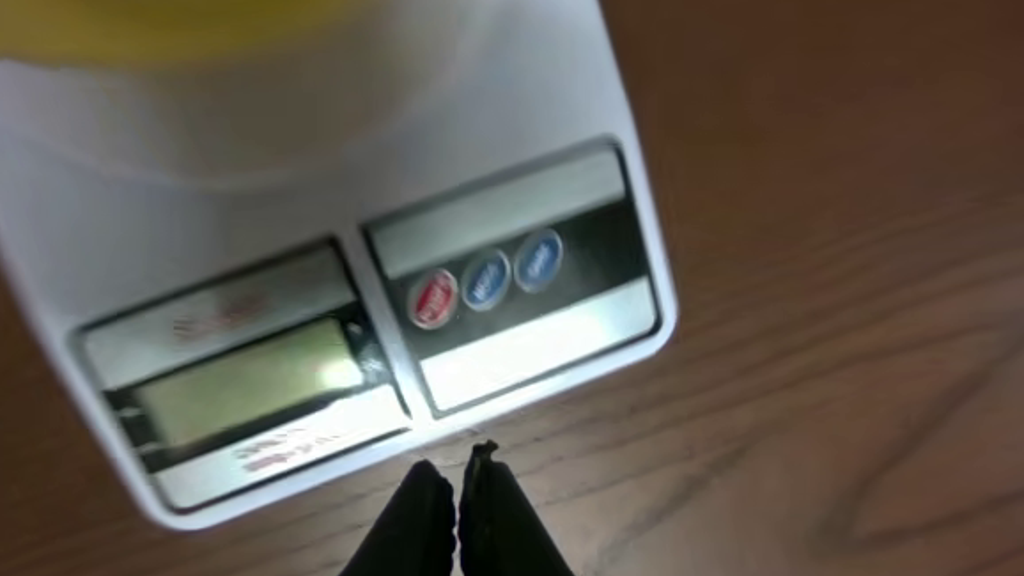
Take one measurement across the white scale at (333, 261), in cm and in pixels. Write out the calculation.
Actual size ≈ 15.3 cm
Edges: (17, 293), (628, 110)
Apparent size = √((628 − 17)² + (293 − 110)²) = 638 px
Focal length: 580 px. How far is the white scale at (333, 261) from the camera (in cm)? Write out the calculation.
Depth = focal length × actual size / apparent size = 580 × 15.3 / 638 = 13.9 cm
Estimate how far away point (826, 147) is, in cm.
17.4
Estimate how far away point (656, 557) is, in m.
0.18
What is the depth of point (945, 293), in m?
0.19
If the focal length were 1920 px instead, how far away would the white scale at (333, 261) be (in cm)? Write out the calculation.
Depth = focal length × actual size / apparent size = 1920 × 15.3 / 638 = 46.0 cm
